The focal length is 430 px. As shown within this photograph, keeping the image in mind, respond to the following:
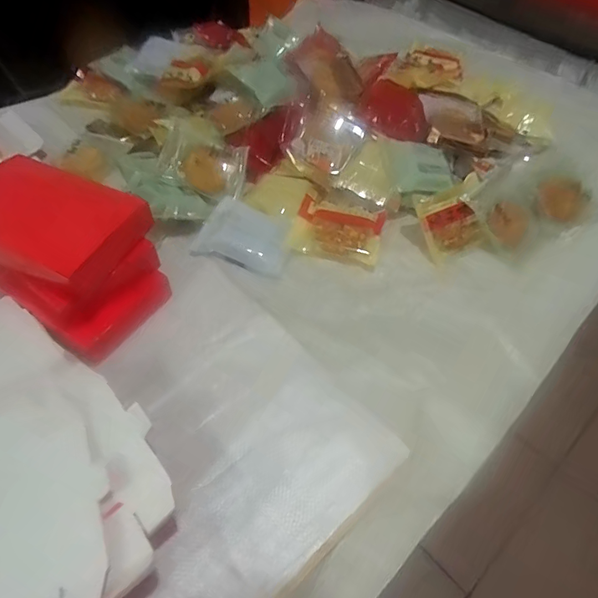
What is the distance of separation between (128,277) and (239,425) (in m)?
0.216

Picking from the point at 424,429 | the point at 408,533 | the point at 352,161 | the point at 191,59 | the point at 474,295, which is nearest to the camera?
the point at 408,533

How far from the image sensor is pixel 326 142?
0.666 m

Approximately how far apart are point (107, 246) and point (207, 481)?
0.269 meters

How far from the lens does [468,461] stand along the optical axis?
1.480ft

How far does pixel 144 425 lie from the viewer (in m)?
0.395

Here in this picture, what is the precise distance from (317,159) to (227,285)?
0.252 metres

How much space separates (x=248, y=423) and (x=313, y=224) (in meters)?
0.306

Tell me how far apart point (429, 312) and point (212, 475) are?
328 millimetres

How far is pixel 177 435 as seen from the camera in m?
0.453

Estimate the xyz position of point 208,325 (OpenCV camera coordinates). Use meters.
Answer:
(-0.113, 0.033, 0.536)

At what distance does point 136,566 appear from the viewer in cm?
33.1

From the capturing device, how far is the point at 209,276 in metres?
0.585

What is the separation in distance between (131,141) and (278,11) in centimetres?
113.6

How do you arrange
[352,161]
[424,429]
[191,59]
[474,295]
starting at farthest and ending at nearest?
1. [191,59]
2. [352,161]
3. [474,295]
4. [424,429]

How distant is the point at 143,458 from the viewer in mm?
383

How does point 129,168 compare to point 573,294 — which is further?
point 129,168

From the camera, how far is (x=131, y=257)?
500mm

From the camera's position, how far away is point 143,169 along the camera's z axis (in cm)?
68.5

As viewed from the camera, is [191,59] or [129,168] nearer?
[129,168]

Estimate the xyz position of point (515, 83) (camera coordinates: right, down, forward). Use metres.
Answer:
(0.448, -0.448, 0.910)

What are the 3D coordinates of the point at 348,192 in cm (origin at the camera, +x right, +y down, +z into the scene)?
(7.7, -16.5, 67.3)

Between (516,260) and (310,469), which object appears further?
(516,260)
